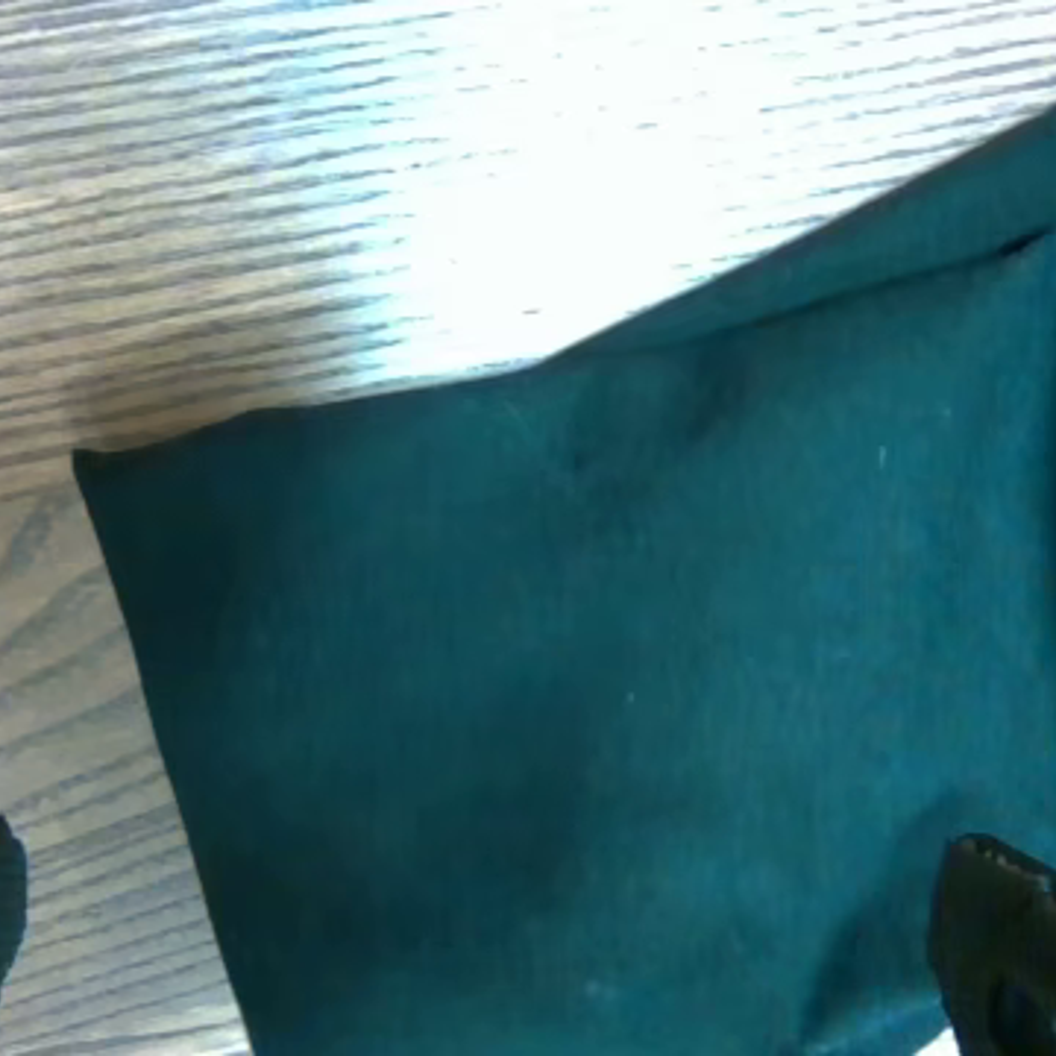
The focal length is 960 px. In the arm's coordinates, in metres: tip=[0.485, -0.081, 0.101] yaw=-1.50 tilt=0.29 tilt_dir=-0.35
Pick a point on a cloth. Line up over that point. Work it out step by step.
Cloth: at (907, 558)
Where the gripper would land: (418, 596)
Offset right in the picture ≈ 0.108 m
Offset up in the picture ≈ 0.006 m
Picture right, in the arm's axes = (cos(yaw), sin(yaw)) = (cos(-1.50), sin(-1.50)) = (0.071, -0.997)
Picture up, in the arm's axes = (-sin(yaw), cos(yaw)) = (0.997, 0.071)
Move = offset right × picture right + offset up × picture up = 0.108 × (0.071, -0.997) + 0.006 × (0.997, 0.071) = (0.014, -0.107) m
New position = tip + move = (0.485, -0.081) + (0.014, -0.107) = (0.499, -0.188) m
Length of the move = √(0.014² + (-0.107)²) = 0.108 m
Lined up to begin with (within 0.02 m)? 0.108 ≥ 0.02, so no
